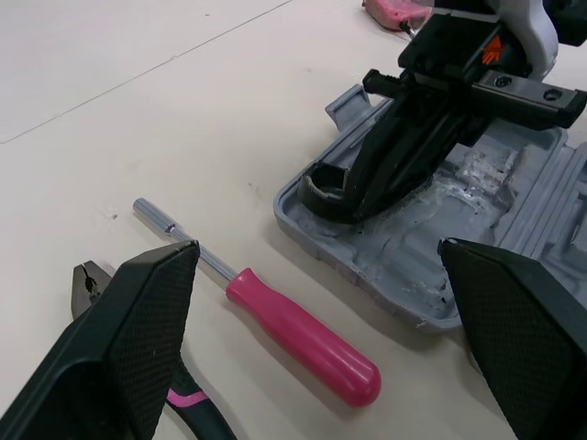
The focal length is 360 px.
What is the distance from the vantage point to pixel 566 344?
57 mm

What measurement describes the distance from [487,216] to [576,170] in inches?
3.00

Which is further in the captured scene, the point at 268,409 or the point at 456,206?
the point at 456,206

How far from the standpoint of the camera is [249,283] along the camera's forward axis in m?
0.19

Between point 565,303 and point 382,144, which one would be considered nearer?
point 565,303

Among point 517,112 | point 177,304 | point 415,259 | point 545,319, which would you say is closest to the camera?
point 545,319

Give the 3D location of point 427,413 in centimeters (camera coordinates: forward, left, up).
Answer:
(16.6, -6.3, -9.1)

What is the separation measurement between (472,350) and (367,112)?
20.4cm

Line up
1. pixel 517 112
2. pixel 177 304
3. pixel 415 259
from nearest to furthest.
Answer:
1. pixel 177 304
2. pixel 517 112
3. pixel 415 259

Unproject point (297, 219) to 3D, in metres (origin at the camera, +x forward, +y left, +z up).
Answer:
(0.216, -0.003, 0.000)

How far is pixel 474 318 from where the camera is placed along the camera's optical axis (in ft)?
0.28

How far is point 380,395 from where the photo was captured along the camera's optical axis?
6.74 inches

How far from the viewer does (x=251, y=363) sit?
0.597ft

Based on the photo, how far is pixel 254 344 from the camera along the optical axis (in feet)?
0.61

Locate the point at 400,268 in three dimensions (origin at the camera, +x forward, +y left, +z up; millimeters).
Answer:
(201, -61, -27)

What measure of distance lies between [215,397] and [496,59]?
20.3 centimetres

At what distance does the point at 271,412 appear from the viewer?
0.552 ft

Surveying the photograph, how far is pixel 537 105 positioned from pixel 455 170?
0.11m

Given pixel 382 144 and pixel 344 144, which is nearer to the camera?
pixel 382 144

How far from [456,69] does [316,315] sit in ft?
0.45

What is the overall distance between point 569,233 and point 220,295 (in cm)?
21.2

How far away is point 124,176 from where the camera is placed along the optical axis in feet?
0.87

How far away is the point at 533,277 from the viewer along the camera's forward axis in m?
0.07
